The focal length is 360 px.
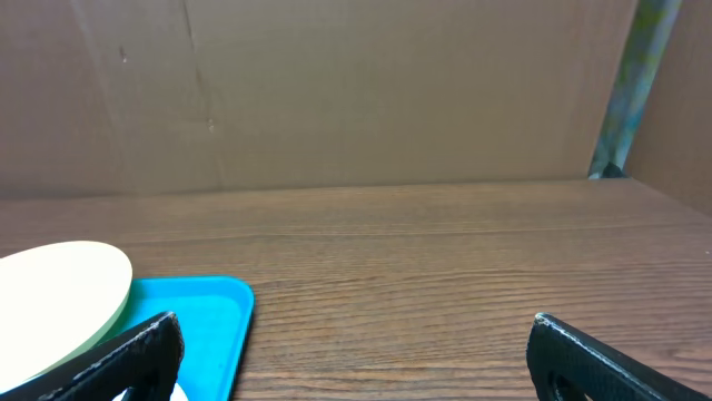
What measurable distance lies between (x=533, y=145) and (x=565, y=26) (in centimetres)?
18.2

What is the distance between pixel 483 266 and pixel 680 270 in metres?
0.21

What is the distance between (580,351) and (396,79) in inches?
20.49

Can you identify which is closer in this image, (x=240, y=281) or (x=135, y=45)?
(x=240, y=281)

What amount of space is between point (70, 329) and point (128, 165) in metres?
0.34

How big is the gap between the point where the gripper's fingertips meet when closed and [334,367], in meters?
0.22

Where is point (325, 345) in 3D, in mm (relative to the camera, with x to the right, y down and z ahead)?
(-24, 128, 313)

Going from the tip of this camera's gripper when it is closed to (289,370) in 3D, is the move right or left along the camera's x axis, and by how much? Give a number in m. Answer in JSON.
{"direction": "left", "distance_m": 0.051}

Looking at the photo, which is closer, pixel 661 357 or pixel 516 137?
pixel 661 357

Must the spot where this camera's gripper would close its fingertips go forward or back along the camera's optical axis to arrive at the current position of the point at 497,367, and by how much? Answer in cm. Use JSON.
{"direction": "forward", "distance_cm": 19.4}

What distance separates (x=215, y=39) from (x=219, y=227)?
0.878 ft

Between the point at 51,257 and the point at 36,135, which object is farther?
the point at 36,135

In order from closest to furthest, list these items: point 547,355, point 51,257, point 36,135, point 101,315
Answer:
point 547,355
point 101,315
point 51,257
point 36,135

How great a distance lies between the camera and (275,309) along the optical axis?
0.35 meters

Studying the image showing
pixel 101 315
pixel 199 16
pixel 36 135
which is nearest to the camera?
pixel 101 315

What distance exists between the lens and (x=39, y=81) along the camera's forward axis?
1.731 ft

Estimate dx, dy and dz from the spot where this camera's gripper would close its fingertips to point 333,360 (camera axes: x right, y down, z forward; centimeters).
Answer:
(-1.6, 9.9, 20.4)

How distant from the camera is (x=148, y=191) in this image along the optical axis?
0.62m

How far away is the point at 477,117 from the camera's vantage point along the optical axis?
580mm

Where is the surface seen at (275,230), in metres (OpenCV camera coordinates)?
(-0.107, 0.043, 0.498)

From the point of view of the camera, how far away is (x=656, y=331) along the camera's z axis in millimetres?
317

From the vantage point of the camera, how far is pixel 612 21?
1.710 ft

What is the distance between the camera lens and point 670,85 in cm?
54.4

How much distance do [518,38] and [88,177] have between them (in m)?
0.72

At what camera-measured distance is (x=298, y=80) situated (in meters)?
0.54

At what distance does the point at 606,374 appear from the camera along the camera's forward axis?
0.217ft

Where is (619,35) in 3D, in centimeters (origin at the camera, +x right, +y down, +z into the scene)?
(39.4, -24.3, 52.9)
